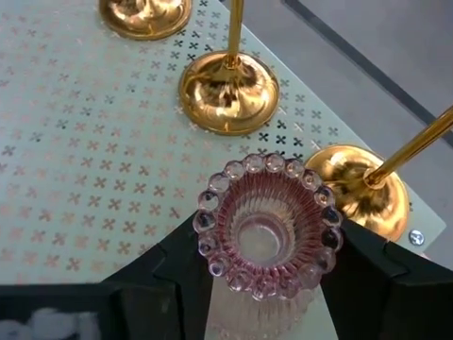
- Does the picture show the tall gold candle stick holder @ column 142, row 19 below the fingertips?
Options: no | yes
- no
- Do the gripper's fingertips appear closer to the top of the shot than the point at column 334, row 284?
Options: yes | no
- yes
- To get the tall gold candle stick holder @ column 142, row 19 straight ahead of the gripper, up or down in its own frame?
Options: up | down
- up
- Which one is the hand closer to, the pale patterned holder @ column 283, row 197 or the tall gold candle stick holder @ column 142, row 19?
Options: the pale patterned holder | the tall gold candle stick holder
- the pale patterned holder
